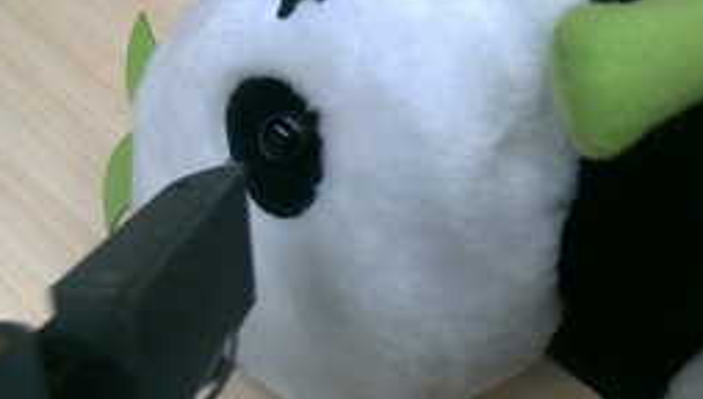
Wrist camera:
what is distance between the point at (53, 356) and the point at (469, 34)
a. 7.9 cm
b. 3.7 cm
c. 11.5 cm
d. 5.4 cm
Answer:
a
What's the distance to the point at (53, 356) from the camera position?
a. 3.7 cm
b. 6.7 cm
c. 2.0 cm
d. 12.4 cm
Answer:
b
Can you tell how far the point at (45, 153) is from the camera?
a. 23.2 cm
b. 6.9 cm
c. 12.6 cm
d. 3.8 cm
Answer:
a
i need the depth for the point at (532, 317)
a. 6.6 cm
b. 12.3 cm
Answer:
b
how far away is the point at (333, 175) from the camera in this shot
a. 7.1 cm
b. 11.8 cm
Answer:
b
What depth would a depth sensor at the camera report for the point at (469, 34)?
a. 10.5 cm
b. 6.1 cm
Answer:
a
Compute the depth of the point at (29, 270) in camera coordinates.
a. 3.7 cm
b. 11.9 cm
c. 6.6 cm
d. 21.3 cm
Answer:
d
